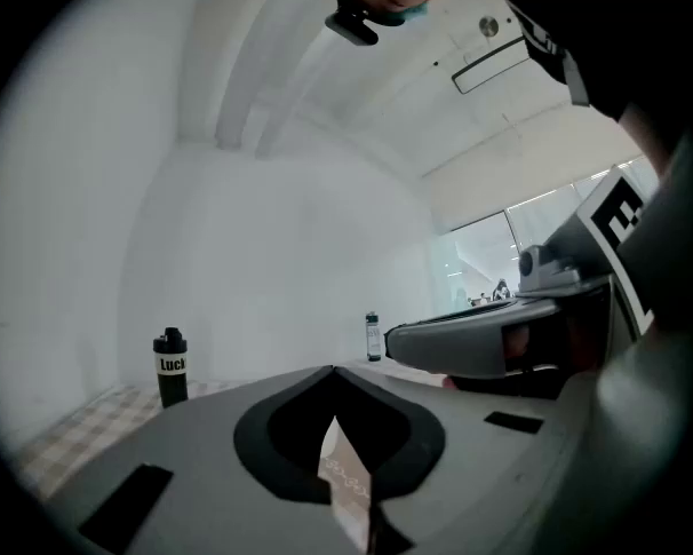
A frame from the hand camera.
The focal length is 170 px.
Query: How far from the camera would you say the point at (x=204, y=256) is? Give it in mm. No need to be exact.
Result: 491 mm.
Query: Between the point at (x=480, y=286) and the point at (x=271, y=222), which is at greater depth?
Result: The point at (x=480, y=286).
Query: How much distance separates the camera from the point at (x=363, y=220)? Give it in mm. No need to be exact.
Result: 1082 mm.
